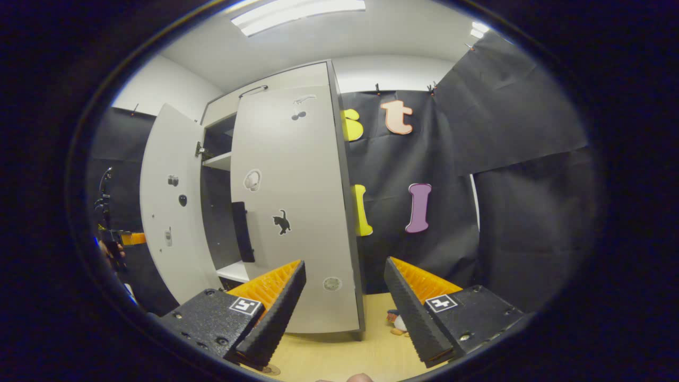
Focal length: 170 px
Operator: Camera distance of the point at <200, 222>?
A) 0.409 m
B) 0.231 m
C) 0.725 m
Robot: A) 0.409 m
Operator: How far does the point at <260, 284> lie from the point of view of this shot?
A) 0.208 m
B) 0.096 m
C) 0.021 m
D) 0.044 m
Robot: B) 0.096 m
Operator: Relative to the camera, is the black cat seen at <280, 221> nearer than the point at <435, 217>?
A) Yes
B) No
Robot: A) Yes
